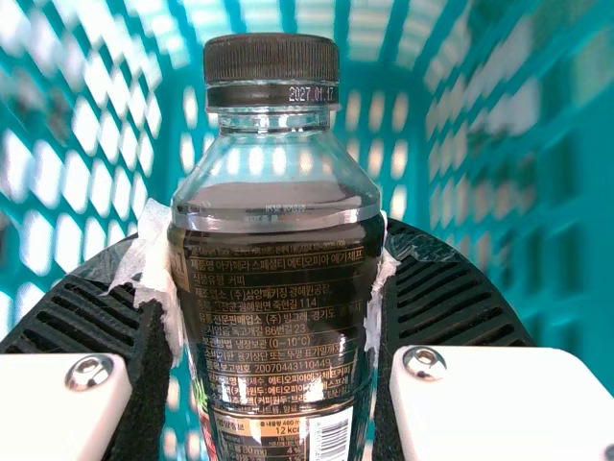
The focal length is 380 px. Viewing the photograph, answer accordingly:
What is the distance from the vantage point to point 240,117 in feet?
0.320

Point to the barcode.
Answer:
(331, 437)

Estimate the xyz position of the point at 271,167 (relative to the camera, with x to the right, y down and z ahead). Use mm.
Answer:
(-9, -15, 97)

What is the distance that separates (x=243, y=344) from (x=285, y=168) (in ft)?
0.151

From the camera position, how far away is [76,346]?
7.9 centimetres

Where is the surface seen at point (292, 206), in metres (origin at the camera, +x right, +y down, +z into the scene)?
(-0.004, -0.004, 0.091)

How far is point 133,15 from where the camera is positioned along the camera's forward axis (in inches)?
8.76

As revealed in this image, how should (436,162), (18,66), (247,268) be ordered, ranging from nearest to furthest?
1. (247,268)
2. (18,66)
3. (436,162)

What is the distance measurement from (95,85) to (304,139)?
176 millimetres

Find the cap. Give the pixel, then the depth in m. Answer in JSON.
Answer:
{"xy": [271, 60], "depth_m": 0.091}

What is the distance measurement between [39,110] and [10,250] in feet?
0.222

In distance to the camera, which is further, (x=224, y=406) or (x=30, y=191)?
(x=30, y=191)

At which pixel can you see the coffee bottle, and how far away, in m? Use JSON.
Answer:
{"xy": [279, 322], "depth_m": 0.093}

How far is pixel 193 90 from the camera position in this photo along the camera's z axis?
0.292 meters

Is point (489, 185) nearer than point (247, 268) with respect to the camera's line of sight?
No

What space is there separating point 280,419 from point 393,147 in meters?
0.232

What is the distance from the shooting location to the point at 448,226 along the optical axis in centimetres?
23.4

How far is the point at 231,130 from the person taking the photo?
10.1 centimetres

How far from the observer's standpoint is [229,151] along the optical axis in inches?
3.97

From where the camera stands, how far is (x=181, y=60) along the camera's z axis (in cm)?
27.1
